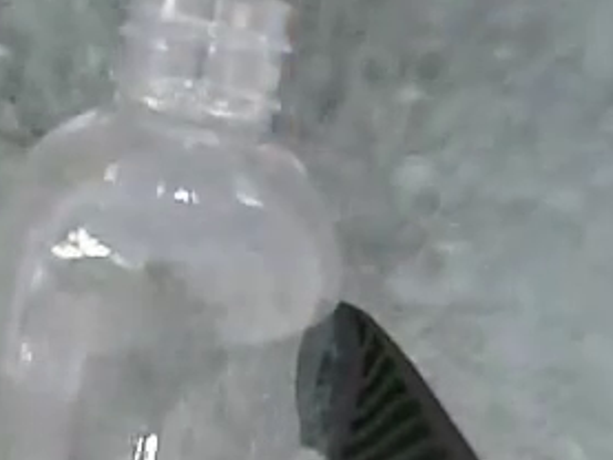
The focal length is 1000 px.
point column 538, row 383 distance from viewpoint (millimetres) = 248
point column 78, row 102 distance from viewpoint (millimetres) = 198
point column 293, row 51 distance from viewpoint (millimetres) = 210
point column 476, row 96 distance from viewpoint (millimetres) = 226
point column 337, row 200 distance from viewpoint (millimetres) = 221
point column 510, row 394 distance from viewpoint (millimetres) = 246
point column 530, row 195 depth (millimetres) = 235
